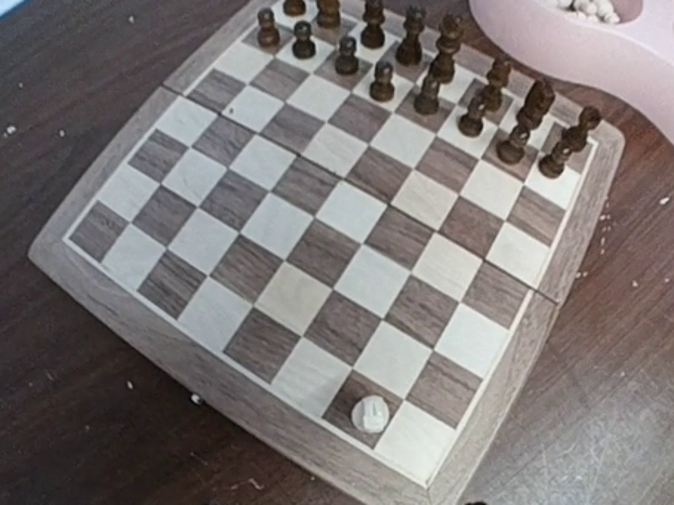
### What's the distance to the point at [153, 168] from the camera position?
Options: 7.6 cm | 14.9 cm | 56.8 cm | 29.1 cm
29.1 cm

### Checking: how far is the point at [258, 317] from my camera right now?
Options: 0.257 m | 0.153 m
0.257 m

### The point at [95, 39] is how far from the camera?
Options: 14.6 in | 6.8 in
14.6 in

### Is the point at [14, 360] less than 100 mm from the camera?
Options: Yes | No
No

